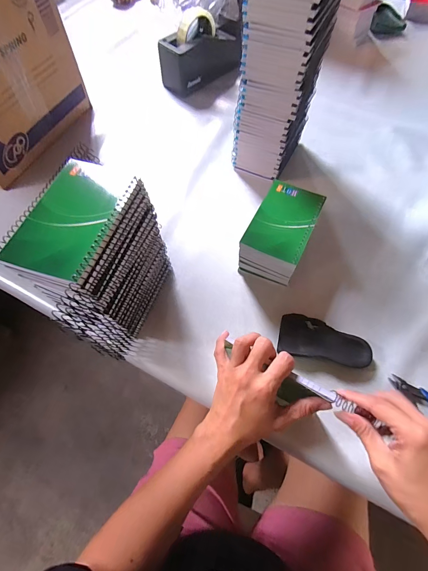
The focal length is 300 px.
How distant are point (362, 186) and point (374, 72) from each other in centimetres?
38.6

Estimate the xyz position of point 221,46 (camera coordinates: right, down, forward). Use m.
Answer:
(0.016, -0.520, 0.645)

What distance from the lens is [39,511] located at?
3.191 ft

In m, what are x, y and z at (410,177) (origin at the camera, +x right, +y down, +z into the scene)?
(0.369, -0.204, 0.565)

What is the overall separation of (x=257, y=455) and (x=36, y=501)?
2.600 ft

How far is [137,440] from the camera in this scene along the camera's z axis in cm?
107.3

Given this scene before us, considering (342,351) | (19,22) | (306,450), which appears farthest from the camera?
(19,22)

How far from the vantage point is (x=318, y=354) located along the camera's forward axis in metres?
0.400

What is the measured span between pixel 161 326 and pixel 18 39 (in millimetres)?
504

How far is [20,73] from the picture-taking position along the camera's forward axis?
48.3 cm

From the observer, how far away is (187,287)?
1.505ft

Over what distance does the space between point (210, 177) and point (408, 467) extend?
50.6 cm

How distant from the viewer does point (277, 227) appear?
40.7cm

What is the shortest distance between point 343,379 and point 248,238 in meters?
0.225

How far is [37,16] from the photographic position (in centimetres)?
47.0

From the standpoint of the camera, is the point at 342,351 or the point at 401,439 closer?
the point at 401,439

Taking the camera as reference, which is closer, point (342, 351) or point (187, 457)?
point (187, 457)

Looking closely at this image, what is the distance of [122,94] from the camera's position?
67.3 cm

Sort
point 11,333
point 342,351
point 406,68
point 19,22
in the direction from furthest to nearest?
point 11,333, point 406,68, point 19,22, point 342,351

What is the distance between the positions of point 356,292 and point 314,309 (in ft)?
0.252

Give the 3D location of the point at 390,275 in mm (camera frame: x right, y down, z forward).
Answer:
(272, -15, 464)

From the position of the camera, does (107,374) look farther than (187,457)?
Yes

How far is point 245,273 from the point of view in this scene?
18.54 inches
